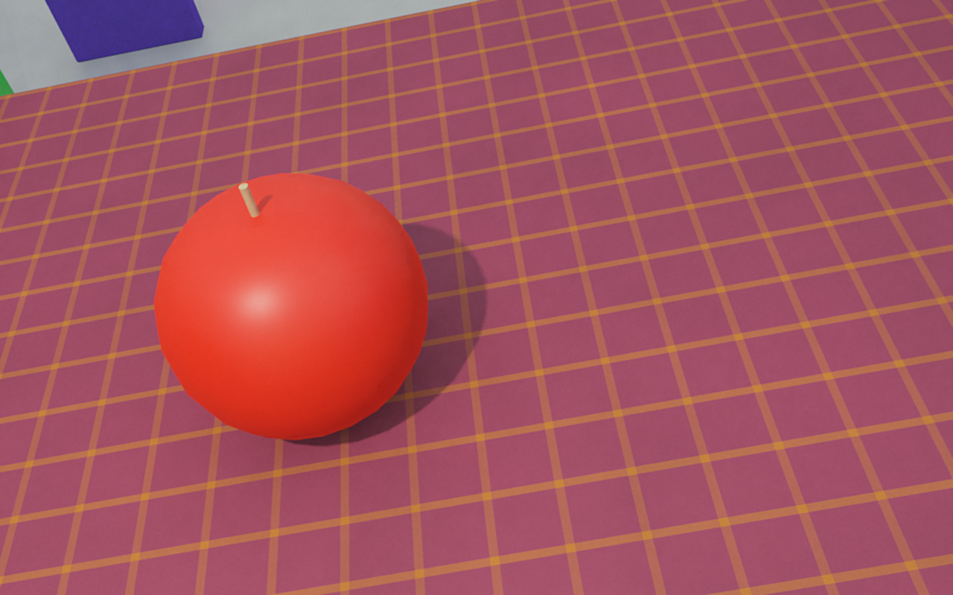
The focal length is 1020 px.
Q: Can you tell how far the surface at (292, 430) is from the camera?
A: Approx. 11.5 inches.
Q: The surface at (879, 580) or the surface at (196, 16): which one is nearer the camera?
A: The surface at (879, 580).
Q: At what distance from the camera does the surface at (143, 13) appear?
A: Approx. 84.0 inches.
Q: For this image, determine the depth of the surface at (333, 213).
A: Approx. 11.2 inches.
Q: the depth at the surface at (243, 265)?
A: Approx. 10.8 inches.
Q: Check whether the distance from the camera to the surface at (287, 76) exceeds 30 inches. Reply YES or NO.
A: NO.
